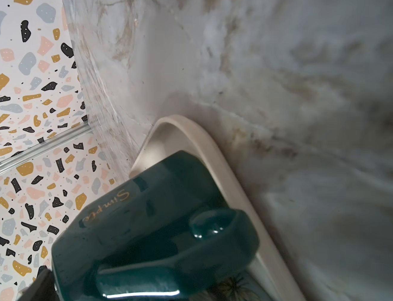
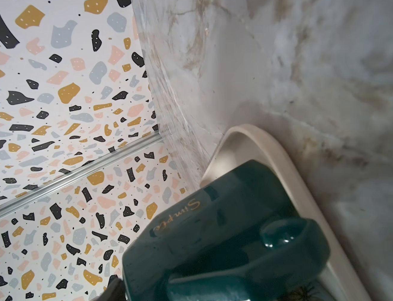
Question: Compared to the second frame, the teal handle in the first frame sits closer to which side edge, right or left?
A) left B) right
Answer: A) left

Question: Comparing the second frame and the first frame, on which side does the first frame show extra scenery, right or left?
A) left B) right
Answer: B) right

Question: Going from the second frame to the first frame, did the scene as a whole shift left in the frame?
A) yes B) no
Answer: A) yes

